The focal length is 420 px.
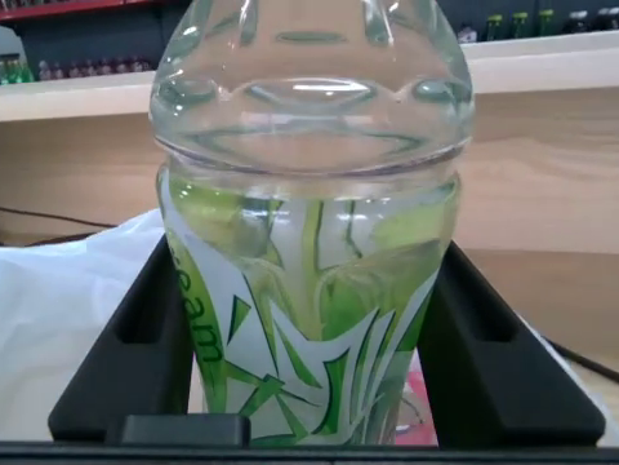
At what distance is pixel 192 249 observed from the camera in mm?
77

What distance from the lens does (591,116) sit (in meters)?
0.345

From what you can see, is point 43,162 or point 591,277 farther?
point 43,162

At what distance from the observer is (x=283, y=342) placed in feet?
0.261

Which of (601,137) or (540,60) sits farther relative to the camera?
(601,137)

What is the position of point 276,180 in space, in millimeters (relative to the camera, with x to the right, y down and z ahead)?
(-6, -9, 73)

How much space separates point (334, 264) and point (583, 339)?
0.971ft

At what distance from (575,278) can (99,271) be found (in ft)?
1.190

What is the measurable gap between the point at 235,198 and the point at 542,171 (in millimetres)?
363

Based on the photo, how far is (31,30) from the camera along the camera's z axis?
5.831 ft

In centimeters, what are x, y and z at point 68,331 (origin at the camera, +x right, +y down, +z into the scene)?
(-8.3, 3.4, 13.7)

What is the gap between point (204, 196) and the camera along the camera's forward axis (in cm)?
7.4

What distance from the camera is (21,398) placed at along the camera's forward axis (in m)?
0.138

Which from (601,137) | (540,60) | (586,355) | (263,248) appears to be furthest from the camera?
(601,137)

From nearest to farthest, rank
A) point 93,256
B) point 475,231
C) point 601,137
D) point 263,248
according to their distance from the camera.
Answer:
1. point 263,248
2. point 93,256
3. point 601,137
4. point 475,231

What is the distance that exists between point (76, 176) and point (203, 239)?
0.428 meters

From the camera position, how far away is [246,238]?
2.85 inches

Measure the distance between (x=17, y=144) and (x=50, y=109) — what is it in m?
0.167

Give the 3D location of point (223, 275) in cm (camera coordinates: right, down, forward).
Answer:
(-1.6, 0.8, 7.6)

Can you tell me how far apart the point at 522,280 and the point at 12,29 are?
220.6 centimetres

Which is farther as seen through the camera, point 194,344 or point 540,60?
point 540,60

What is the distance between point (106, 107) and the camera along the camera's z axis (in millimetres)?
288

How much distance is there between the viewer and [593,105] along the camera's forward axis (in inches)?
13.45
